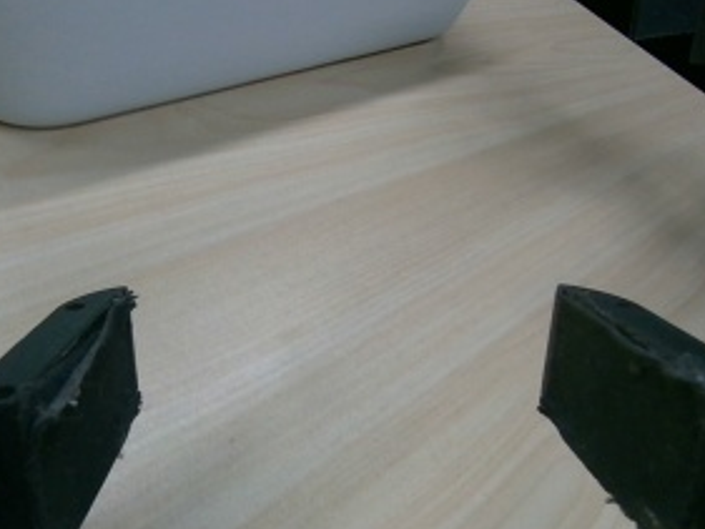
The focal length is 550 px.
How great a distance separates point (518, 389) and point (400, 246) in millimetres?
70

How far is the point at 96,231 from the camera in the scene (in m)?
0.17

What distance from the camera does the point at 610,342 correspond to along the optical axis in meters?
0.08

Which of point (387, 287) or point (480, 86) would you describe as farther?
point (480, 86)

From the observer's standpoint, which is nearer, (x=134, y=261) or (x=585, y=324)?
(x=585, y=324)

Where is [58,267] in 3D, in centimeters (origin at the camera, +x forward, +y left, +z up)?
(15.7, 8.9, -0.1)

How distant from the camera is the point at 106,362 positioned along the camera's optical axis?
0.08 m

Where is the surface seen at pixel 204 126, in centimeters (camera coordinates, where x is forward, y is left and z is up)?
(22.3, 6.2, 5.8)

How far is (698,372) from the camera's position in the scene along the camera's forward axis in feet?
0.23

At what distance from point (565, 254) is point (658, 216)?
3.86 inches

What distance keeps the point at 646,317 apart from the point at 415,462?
0.10m

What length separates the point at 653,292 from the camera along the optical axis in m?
0.28

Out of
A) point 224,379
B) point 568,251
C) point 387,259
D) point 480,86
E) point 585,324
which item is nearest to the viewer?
point 585,324

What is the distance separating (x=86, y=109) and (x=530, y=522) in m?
0.20

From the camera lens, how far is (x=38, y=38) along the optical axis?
0.16 metres

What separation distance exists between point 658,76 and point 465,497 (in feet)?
1.51

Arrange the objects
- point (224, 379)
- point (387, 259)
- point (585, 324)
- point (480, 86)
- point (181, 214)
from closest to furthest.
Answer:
point (585, 324) < point (224, 379) < point (181, 214) < point (387, 259) < point (480, 86)

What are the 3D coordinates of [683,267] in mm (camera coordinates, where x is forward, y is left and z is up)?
(302, -172, -2)

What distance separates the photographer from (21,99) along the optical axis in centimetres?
17.2

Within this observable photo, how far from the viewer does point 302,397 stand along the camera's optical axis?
16.3 cm

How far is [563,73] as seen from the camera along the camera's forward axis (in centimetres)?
41.4

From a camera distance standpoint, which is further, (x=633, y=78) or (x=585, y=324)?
(x=633, y=78)

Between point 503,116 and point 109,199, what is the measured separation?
0.786 ft
